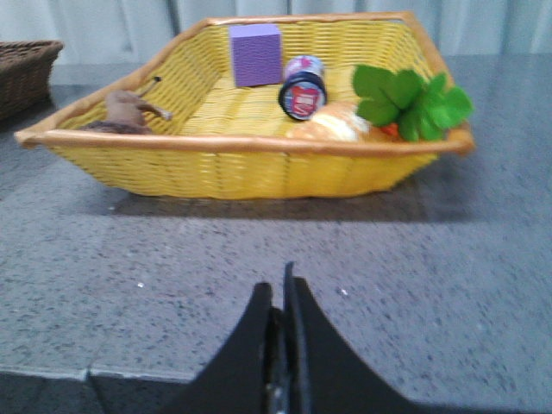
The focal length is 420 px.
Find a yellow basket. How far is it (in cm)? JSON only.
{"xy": [221, 148], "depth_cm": 26.1}
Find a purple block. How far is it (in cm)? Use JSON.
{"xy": [255, 43], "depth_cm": 51.0}
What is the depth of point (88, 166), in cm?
29.9
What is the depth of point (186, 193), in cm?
31.2
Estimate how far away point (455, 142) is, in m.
0.247
